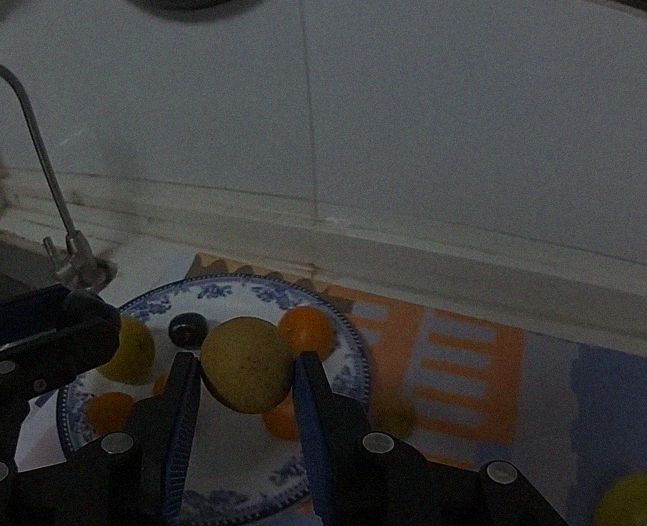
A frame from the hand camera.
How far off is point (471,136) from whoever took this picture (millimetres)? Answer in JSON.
{"estimate_mm": 281}
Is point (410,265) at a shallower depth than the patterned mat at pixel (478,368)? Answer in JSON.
{"estimate": false}
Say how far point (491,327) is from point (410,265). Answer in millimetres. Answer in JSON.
{"estimate_mm": 85}
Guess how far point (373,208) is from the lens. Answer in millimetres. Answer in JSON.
{"estimate_mm": 345}
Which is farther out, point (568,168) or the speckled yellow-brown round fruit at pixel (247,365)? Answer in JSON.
{"estimate": "point (568,168)"}
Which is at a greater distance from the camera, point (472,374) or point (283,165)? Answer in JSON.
{"estimate": "point (283,165)"}
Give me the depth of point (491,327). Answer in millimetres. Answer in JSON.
{"estimate_mm": 314}
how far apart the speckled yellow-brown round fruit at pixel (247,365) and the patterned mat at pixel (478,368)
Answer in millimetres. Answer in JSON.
{"estimate_mm": 230}
